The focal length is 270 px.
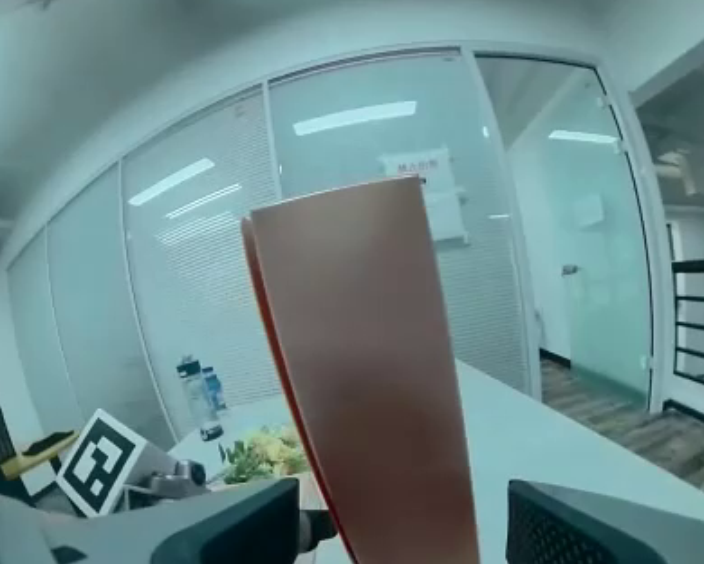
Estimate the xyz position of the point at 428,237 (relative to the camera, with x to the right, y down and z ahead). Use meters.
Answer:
(0.024, -0.015, 0.087)

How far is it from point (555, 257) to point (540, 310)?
62.6 centimetres

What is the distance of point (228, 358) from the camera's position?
1.424 m

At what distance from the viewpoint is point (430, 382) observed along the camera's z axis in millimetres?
83

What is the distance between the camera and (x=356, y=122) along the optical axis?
1.385 metres

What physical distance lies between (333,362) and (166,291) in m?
1.789

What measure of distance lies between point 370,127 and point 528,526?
1582 millimetres

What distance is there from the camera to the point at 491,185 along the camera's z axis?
1.269 meters

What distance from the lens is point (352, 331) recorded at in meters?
0.086

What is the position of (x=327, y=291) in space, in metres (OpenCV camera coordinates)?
(-0.008, 0.003, 0.087)

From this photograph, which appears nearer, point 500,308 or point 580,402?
point 500,308

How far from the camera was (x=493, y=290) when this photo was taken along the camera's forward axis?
4.096 feet

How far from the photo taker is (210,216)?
58.23 inches

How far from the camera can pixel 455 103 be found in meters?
1.314

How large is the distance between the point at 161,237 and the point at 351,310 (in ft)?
6.101

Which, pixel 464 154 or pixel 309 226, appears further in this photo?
pixel 464 154

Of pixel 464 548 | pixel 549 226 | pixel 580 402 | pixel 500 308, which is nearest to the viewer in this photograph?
pixel 464 548

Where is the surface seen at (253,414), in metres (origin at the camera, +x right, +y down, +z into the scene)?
(-0.355, 0.442, 0.857)

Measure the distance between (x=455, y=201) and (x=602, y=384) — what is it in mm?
1851

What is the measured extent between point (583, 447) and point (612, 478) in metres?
0.082

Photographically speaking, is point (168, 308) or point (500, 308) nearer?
point (500, 308)

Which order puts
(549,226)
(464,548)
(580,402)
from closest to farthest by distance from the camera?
(464,548) → (580,402) → (549,226)

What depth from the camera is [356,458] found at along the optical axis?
8.3 centimetres
